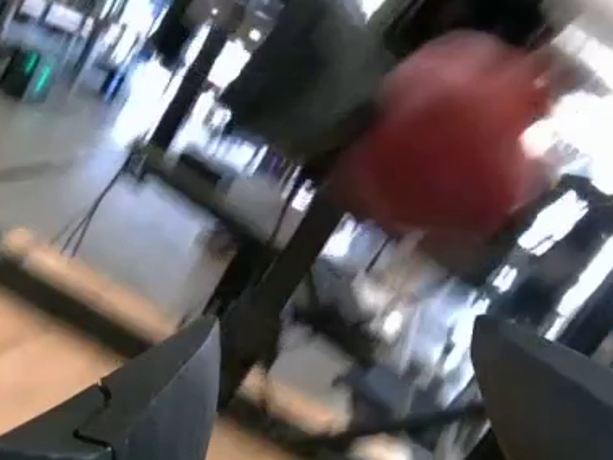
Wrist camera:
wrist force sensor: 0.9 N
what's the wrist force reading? 0.9 N
Which has the larger distance to the camera, pixel x=471, y=189 or pixel x=116, y=386? pixel x=471, y=189
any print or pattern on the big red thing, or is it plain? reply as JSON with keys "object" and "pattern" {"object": "big red thing", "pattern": "plain, no clear print visible"}
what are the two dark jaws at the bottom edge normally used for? gripping and holding objects
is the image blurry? Yes, most of the scene is blurred.
